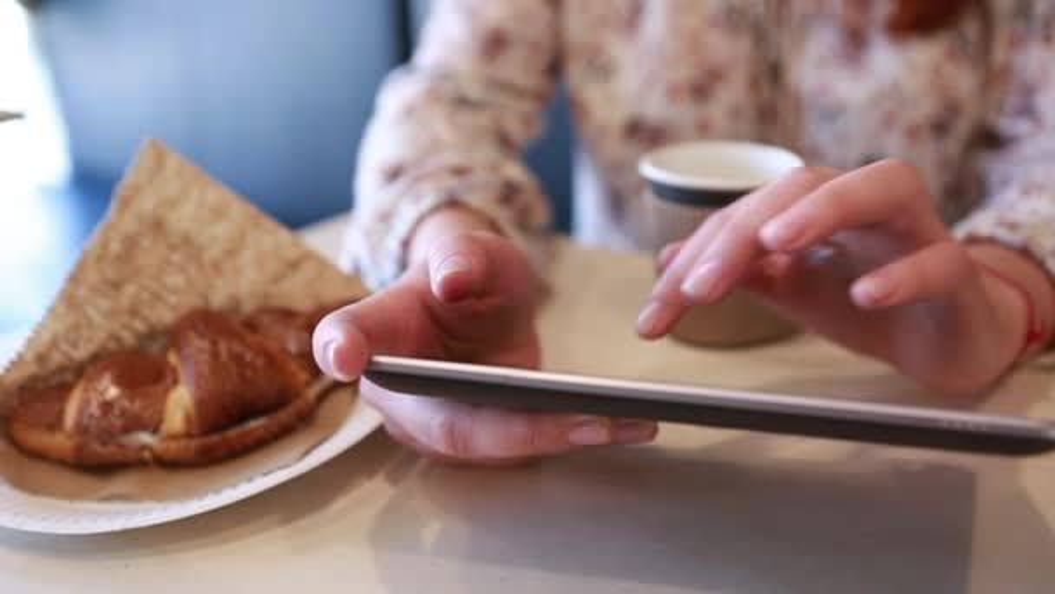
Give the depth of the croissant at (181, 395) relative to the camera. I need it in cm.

64 centimetres

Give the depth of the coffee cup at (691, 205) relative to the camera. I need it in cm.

68 centimetres

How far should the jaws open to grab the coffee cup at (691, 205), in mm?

85 millimetres

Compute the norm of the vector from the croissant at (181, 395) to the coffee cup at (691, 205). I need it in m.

0.26 metres

